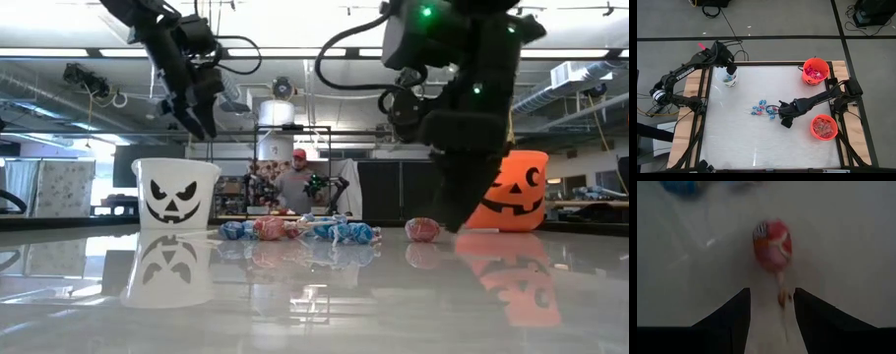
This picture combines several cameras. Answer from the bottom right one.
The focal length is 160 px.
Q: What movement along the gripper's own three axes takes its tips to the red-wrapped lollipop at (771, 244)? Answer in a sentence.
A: It's 0.3 cm left, 3.4 cm up and 0.4 cm forward.
